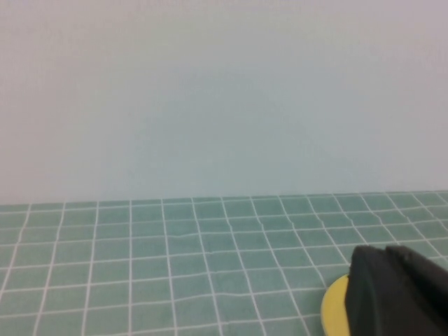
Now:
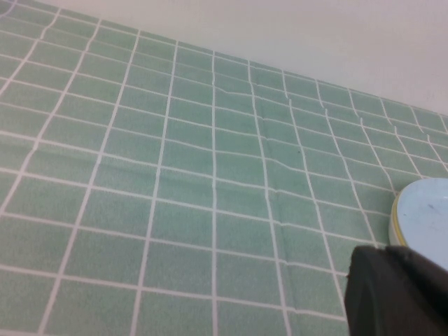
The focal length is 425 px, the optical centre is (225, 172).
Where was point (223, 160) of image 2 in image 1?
[181, 308]
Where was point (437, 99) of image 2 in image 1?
[354, 183]
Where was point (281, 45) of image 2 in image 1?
[214, 181]
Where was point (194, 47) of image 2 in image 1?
[145, 202]
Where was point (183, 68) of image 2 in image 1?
[139, 227]
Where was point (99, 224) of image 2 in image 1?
out of view
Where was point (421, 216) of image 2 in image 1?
hidden
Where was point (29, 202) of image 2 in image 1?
out of view
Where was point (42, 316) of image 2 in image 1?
out of view
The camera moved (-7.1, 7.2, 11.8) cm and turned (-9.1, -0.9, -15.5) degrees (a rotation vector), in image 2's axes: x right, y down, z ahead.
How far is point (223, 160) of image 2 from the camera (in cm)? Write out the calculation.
Match in image 1: (181, 308)
Lens distortion: small
Corrected for the turn = (181, 308) rotated by (9.1, 0.9, 15.5) degrees = (164, 222)
Disparity in y = 222 - 160 = 62 px
Pixels from centre = 222 - 172 = 50 px
Depth = (focal length * move down - pixels from centre * move ahead) / disparity = (425 * 7.2 - 50 * 11.8) / 62 = (3060 - 590) / 62 = 2470 / 62 = 39.8 cm
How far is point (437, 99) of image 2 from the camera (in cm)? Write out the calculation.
Match in image 1: (354, 183)
Lens distortion: small
Corrected for the turn = (354, 183) rotated by (9.1, 0.9, 15.5) degrees = (363, 151)
Disparity in x = 363 - 437 = -74 px
Pixels from centre = 363 - 225 = 138 px
Depth = (focal length * move right - pixels from centre * move ahead) / disparity = (425 * (-7.1) - 138 * 11.8) / (-74) = (-3017.5 - 1628.4) / (-74) = -4645.9 / (-74) = 62.8 cm
